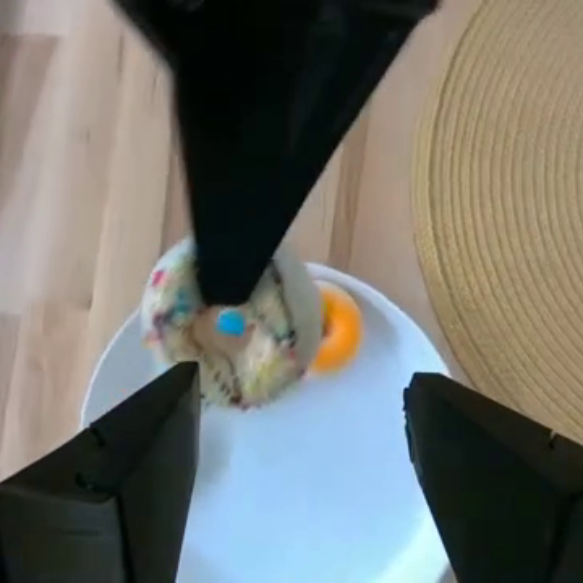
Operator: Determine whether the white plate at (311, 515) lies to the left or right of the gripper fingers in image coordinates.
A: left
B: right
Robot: B
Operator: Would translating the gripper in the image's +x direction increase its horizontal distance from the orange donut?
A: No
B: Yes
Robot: A
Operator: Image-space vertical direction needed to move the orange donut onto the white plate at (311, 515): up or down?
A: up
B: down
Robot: B
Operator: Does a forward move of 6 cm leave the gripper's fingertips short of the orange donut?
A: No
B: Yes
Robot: B
